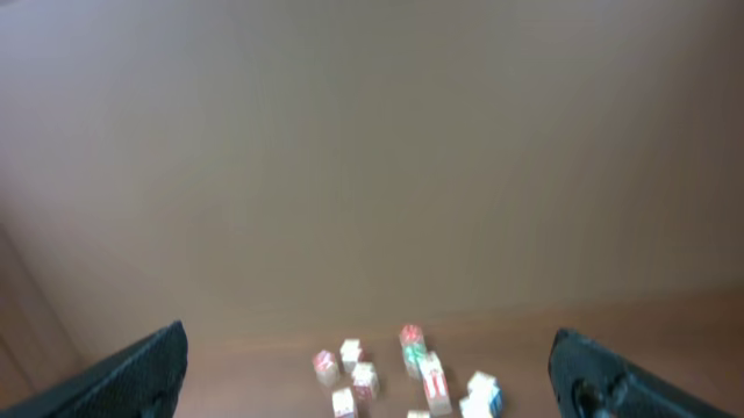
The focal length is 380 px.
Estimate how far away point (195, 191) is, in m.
0.718
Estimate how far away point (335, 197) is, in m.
0.672
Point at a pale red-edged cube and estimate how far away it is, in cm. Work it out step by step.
Position in the image: (323, 360)
Edges: (321, 352), (332, 384)
Apparent span = √((332 − 321)² + (384 − 352)²) = 34 px
Real span ≈ 5.5 cm
Depth = focal length × real span / apparent span = 380 × 5.5 / 34 = 61.5 cm
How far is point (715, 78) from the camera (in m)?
0.506
